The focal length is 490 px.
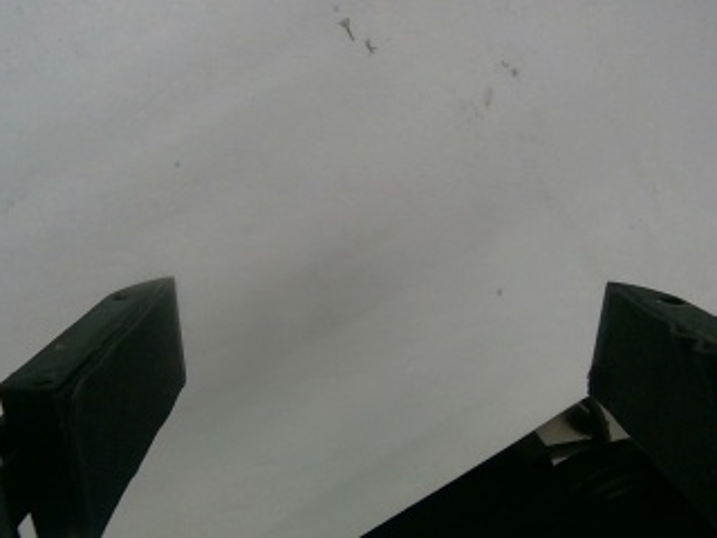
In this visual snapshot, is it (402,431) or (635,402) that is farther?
(402,431)

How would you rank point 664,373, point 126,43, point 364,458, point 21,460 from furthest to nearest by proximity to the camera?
point 364,458, point 126,43, point 664,373, point 21,460

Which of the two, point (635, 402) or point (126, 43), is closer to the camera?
point (635, 402)

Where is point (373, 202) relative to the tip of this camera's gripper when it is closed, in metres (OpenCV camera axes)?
(0.001, -0.031, 0.062)

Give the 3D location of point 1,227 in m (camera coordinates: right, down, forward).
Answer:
(-0.121, -0.014, 0.159)

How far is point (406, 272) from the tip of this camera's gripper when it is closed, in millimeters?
67

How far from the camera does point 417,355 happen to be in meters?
0.18

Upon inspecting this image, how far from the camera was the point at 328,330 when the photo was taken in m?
0.18

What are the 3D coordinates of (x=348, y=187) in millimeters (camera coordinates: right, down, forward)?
(-4, -29, 174)

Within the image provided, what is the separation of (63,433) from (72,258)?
12.4 cm

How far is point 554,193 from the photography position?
185 mm

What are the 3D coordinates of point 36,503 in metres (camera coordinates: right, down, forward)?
(-0.042, 0.030, 0.060)

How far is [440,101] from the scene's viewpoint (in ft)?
0.58

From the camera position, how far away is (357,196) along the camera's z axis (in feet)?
0.57

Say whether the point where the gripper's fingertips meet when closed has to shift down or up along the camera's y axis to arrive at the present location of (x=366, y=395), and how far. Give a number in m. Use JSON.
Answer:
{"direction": "down", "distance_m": 0.039}

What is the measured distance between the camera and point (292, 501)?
0.592 ft

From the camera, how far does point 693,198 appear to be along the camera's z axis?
19.2 cm

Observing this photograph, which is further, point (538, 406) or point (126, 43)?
point (538, 406)

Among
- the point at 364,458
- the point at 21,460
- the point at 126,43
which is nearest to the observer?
the point at 21,460

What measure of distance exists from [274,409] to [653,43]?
7.68 inches

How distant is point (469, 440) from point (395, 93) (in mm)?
132

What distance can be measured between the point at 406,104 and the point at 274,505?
0.508 feet

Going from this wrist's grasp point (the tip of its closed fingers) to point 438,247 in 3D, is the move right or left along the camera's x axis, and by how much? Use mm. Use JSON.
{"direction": "right", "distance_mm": 25}

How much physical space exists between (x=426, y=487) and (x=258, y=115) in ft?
0.50

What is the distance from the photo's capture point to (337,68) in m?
0.17

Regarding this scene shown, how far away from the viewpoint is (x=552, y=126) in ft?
0.60
